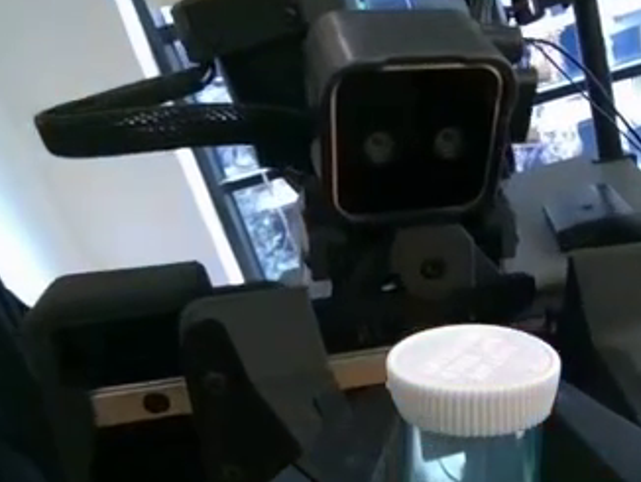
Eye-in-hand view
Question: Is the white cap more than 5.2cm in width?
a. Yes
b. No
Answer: b

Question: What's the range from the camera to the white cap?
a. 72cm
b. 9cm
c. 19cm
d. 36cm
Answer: b

